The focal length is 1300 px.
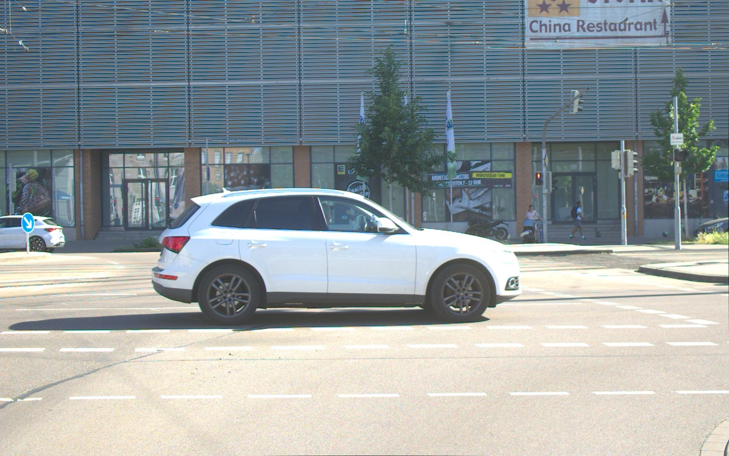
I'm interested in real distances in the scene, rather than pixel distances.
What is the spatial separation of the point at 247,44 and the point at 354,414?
54377mm

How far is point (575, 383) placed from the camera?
1111 centimetres

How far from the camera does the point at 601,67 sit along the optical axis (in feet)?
204

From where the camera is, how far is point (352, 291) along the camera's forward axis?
15.6 m

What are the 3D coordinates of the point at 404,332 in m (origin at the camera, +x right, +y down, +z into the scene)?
(0.48, 1.24, 14.86)

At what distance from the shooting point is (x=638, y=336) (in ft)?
47.8

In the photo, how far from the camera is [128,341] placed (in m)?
13.9

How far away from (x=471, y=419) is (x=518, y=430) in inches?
19.4

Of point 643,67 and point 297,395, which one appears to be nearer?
point 297,395

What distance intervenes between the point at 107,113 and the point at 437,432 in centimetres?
5616

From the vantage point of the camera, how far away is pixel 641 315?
1686cm

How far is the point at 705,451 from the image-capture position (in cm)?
830

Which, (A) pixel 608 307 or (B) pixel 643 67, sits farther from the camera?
(B) pixel 643 67

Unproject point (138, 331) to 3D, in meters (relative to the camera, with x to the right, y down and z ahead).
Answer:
(-2.57, 1.23, 14.95)

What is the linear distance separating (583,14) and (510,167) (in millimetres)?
8002

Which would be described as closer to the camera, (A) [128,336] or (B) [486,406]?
(B) [486,406]

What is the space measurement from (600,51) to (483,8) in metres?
5.95

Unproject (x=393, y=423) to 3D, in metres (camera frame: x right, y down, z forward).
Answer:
(0.22, 1.40, 9.19)

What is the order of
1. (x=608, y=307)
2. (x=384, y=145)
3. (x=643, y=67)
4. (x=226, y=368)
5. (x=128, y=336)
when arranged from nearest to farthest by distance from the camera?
(x=226, y=368) → (x=128, y=336) → (x=608, y=307) → (x=384, y=145) → (x=643, y=67)

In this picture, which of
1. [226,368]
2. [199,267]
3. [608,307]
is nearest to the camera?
[226,368]

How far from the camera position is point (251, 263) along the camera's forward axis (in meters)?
15.4

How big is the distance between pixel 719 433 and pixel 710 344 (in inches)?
208

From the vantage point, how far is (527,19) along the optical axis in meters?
62.1
